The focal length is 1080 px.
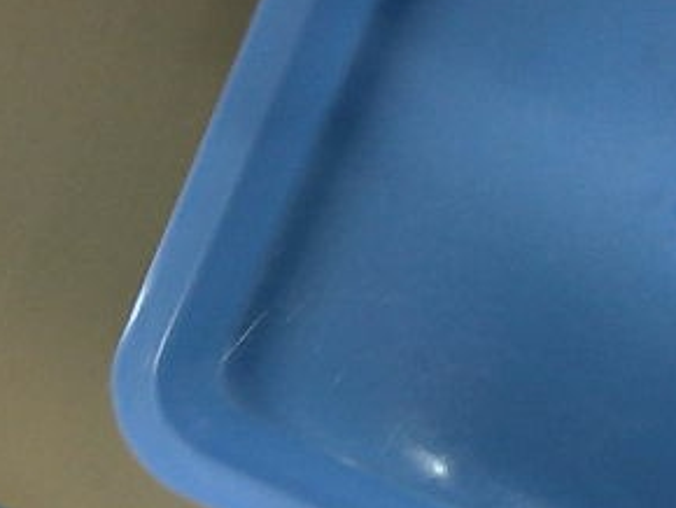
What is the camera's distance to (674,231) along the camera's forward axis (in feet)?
1.07

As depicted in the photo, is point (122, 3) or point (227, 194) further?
point (122, 3)

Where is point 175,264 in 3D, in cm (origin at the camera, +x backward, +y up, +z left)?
(-30.9, -0.3, 4.5)

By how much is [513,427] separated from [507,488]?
20mm

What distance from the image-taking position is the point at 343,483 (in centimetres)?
34.2

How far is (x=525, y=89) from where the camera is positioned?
1.084ft

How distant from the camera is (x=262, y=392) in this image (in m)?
0.35

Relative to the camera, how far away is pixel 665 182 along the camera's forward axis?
32.5 centimetres

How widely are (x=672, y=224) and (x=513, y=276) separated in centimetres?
5.1

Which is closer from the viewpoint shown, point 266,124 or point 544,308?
point 266,124

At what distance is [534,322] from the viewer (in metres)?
0.34

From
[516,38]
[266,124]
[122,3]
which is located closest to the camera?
[266,124]

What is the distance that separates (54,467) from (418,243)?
0.14 m

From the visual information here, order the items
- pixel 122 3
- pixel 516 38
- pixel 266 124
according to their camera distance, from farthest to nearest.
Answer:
pixel 122 3, pixel 516 38, pixel 266 124

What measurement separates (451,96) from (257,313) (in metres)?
0.09

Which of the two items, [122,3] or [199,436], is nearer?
[199,436]

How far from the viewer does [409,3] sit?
1.095 ft

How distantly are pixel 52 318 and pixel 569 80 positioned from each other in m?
0.18

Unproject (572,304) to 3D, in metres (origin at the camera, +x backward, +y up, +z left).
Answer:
(-0.334, -0.016, -0.073)

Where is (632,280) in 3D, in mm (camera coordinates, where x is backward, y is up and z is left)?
(-330, -8, -92)

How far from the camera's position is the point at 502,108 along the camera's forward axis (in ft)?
1.09

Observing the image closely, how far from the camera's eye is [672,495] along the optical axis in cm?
33.4
